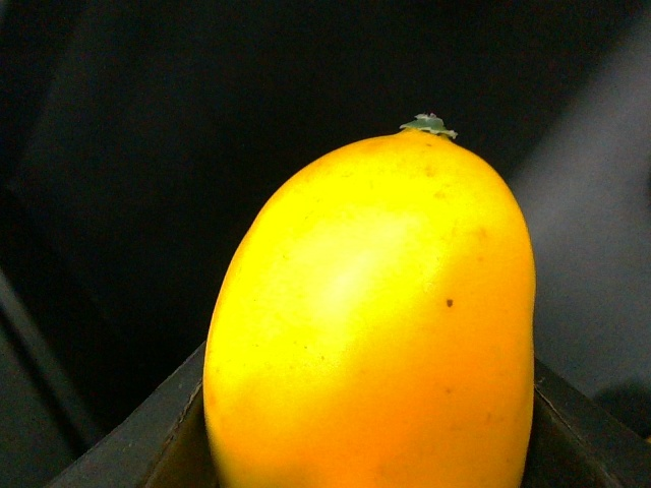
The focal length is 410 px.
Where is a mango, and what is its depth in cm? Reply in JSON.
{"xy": [376, 325], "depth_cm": 5.9}
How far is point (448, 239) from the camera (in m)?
0.062
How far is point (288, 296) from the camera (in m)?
0.062
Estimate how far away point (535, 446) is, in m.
0.075
